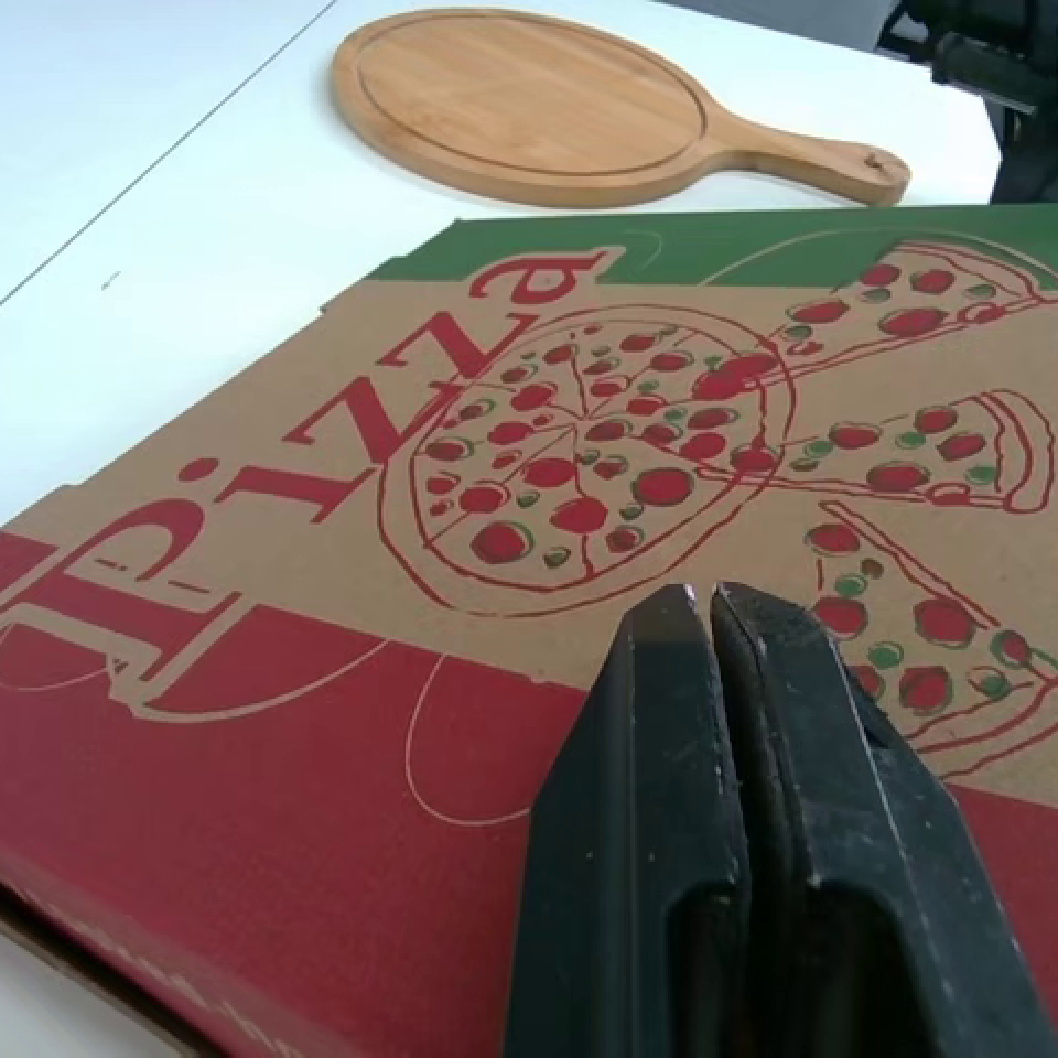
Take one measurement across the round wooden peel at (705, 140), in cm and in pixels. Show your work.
Actual size ~ 27.2 cm
Opposite edges: (333, 73), (908, 177)
Size in pixels = sqrt((908 - 333)**2 + (177 - 73)**2) = 584 px
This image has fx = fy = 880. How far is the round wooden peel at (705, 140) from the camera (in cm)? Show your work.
Distance = focal length * actual size / size in pixels = 880 * 27.2 / 584 = 41.0 cm
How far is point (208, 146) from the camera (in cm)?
35.2
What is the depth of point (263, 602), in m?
0.141
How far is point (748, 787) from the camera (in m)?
0.067
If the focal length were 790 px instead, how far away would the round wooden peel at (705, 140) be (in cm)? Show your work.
Distance = focal length * actual size / size in pixels = 790 * 27.2 / 584 = 36.8 cm
